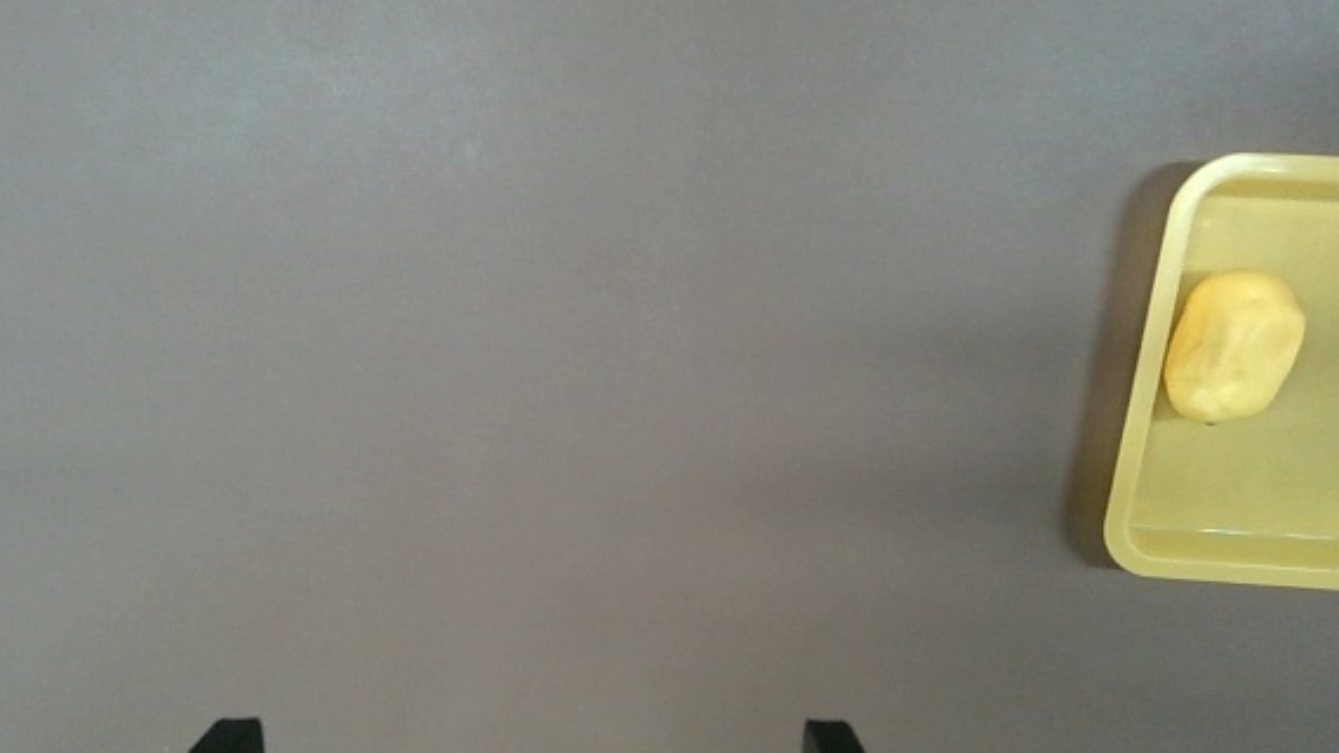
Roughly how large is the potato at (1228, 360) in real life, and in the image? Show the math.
Physical span ≈ 9.0 cm
Opposite edges: (1208, 423), (1258, 273)
Span in the image = √((1258 - 1208)² + (423 - 273)²) = 158 px
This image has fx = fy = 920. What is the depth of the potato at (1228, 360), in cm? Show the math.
Depth = focal length · physical span / span in the image = 920 · 9.0 / 158 = 52.4 cm
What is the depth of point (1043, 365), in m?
0.578
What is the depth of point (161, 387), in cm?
63.2
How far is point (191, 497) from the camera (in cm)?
65.1
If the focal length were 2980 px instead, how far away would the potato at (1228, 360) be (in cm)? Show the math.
Depth = focal length · physical span / span in the image = 2980 · 9.0 / 158 = 169.7 cm
